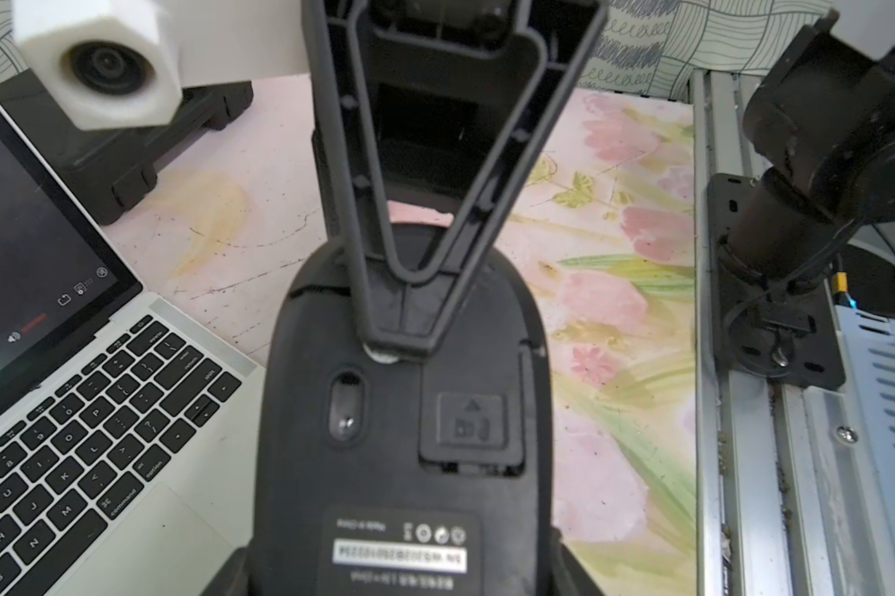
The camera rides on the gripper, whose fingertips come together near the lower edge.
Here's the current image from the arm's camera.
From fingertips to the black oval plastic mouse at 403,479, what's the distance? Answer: about 3.0 cm
